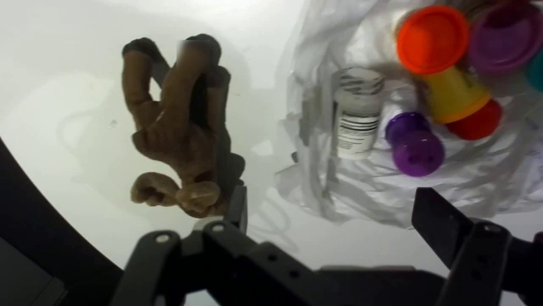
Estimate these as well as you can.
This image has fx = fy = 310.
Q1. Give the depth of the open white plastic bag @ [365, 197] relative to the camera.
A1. ~30.4 cm

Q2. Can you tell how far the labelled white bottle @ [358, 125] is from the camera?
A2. ~29.0 cm

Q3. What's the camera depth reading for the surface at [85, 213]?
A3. ~48.0 cm

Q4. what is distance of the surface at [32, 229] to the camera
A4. ~162.6 cm

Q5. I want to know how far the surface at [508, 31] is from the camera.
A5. ~24.3 cm

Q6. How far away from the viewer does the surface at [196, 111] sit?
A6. ~32.4 cm

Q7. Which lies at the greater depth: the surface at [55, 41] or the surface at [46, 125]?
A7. the surface at [46, 125]

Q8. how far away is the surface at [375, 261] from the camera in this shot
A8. ~45.6 cm

